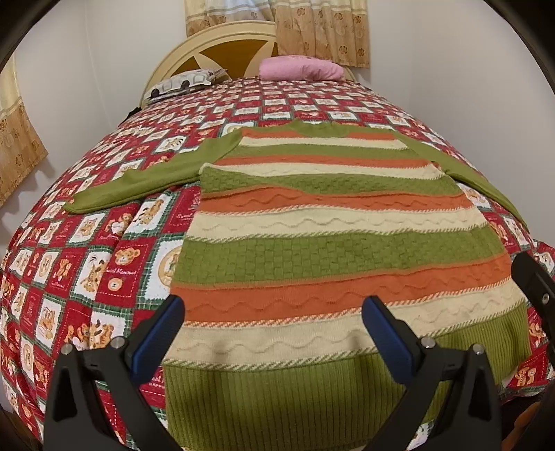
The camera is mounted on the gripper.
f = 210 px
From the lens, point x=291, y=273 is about 18.6 centimeters away.
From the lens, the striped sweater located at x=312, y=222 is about 22.3 centimeters away.
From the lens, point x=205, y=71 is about 111.3 centimeters away.
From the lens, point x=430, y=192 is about 25.1 centimeters away.
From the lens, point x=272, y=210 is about 23.6 centimeters away.
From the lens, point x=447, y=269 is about 16.8 centimeters away.
